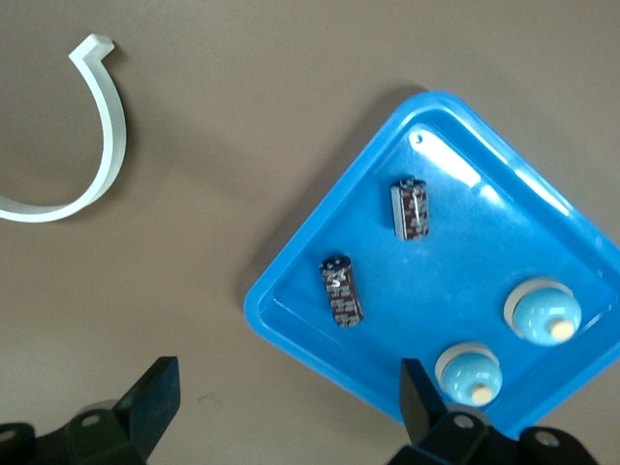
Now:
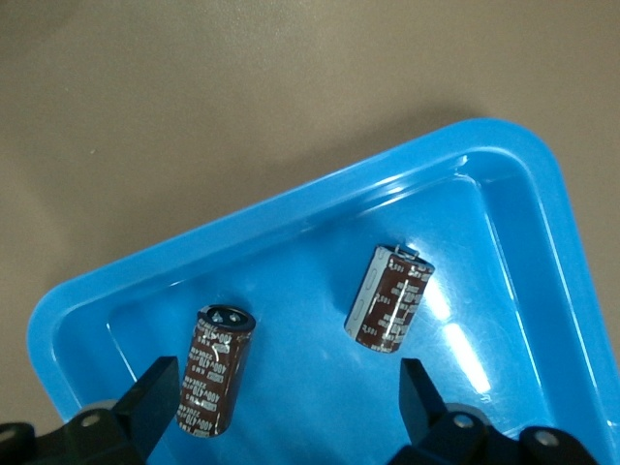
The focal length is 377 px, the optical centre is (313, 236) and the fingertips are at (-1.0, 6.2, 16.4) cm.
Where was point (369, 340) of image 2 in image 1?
[411, 236]
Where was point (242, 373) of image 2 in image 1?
[356, 285]
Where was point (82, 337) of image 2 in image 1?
[271, 311]
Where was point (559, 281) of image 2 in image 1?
[495, 156]
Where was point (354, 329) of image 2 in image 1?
[401, 234]
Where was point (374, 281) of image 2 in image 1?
[398, 206]
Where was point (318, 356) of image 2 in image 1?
[390, 258]
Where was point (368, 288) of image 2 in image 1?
[397, 211]
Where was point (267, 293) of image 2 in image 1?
[346, 240]
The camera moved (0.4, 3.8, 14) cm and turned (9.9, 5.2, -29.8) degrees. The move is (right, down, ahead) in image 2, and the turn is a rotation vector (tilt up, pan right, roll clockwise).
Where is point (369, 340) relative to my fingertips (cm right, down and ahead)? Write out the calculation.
Same point in image 1: (411, 236)
Lens distortion: small
Without the rotation = (411, 236) rotated by (-9.9, -5.2, 29.8) degrees = (349, 339)
Parallax in x = 349 - 369 = -20 px
Pixels from centre = 349 - 313 = 36 px
Depth = (focal length · move right - pixels from centre · move ahead) / parallax = (377 · 0.4 - 36 · 14) / (-20) = (150.8 - 504) / (-20) = -353.2 / (-20) = 17.7 cm
Right of the camera = (x - centre x) · depth / focal length = (369 - 313) · 17.7 / 377 = 2.6 cm
Down from the camera = (y - centre y) · depth / focal length = (340 - 236) · 17.7 / 377 = 4.9 cm
From the fingertips = (right, down, depth) - fingertips = (2.6, 4.9, 17.7) - (-1.0, 6.2, 16.4) = (3.6, -1.3, 1.3) cm
Between the fingers? maybe
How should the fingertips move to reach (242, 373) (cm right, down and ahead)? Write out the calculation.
Same point in image 1: (356, 285)
Lens distortion: small
Without the rotation = (356, 285) rotated by (-9.9, -5.2, 29.8) degrees = (276, 357)
Parallax in x = 276 - 242 = 34 px
Pixels from centre = 276 - 313 = -37 px
Depth = (focal length · move right - pixels from centre · move ahead) / parallax = (377 · 0.4 - (-37) · 14) / 34 = (150.8 - (-518)) / 34 = 668.8 / 34 = 19.7 cm
Right of the camera = (x - centre x) · depth / focal length = (242 - 313) · 19.7 / 377 = -3.7 cm
Down from the camera = (y - centre y) · depth / focal length = (373 - 236) · 19.7 / 377 = 7.2 cm
From the fingertips = (right, down, depth) - fingertips = (-3.7, 7.2, 19.7) - (-1.0, 6.2, 16.4) = (-2.7, 1.0, 3.3) cm
Between the fingers? no
